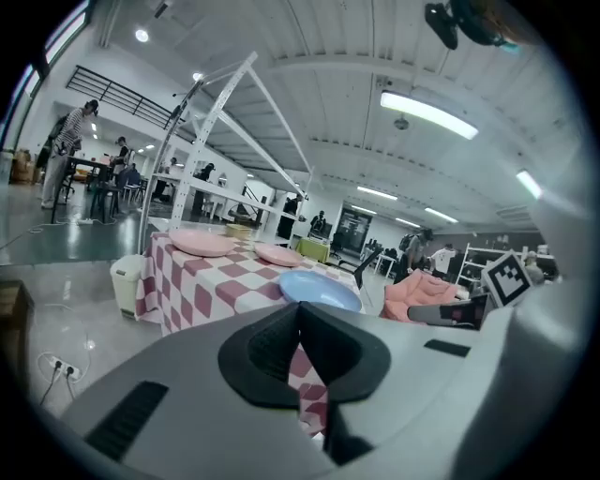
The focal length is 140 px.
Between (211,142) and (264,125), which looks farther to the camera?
(264,125)

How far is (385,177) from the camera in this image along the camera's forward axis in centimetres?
343.2

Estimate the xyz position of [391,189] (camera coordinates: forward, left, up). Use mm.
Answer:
(3998, -3024, 1473)

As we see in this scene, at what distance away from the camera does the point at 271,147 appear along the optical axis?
1784 mm

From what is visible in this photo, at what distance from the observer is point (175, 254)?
345 millimetres

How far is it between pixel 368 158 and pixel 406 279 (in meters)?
2.552

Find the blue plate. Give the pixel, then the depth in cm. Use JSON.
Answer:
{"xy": [318, 289], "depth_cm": 44.5}

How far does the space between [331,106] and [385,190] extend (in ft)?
11.482

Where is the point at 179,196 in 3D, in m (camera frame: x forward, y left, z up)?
(0.585, 0.607, 0.198)

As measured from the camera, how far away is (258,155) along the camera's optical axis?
3.786ft

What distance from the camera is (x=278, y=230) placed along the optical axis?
2957 millimetres

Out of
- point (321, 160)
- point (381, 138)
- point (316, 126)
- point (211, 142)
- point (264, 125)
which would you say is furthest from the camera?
point (321, 160)

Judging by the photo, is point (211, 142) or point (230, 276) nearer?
point (230, 276)

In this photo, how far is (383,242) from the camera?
513.1cm

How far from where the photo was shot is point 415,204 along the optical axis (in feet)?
13.122

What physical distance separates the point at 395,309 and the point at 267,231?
232.9cm

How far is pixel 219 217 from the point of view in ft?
13.793

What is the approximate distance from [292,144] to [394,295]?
214.5 centimetres
